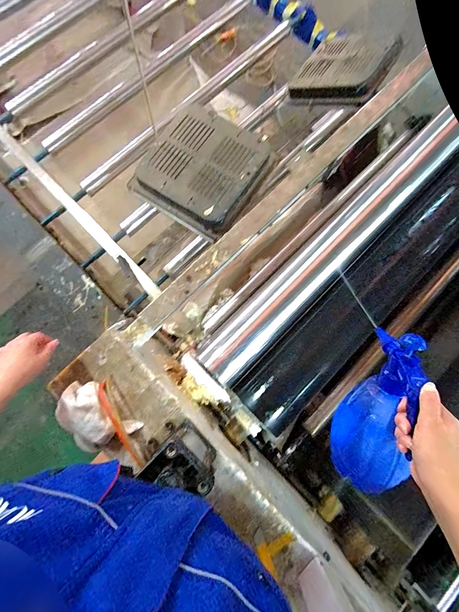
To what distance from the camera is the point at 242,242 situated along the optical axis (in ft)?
2.175

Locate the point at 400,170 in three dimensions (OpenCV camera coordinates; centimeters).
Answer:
(56.1, -44.4, 88.8)

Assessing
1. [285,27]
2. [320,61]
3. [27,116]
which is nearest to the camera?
[320,61]

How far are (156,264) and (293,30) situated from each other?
50.33 inches

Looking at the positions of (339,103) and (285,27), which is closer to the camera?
(339,103)

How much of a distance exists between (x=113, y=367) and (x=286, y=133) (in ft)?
3.899

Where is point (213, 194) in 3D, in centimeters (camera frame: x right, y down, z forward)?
(-3.8, -27.2, 65.7)

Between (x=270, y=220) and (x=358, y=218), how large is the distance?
35.4cm

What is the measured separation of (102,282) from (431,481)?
114.0cm

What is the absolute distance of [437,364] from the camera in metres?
0.957

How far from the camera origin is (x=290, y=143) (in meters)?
1.202

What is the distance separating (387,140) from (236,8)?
0.924 m

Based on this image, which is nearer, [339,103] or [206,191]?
[206,191]

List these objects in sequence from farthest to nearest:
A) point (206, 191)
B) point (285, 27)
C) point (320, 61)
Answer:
point (285, 27), point (320, 61), point (206, 191)

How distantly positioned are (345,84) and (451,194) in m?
0.489

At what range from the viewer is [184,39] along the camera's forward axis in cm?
121.2

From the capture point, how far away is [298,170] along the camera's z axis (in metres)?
0.689

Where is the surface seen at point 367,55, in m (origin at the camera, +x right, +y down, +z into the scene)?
(0.398, -0.723, 0.779)

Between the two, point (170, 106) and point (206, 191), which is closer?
point (206, 191)

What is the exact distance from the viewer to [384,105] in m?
0.722

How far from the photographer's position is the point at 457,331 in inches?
39.15

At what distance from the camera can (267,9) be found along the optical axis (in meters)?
1.337

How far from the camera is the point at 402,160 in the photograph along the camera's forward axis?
35.12 inches
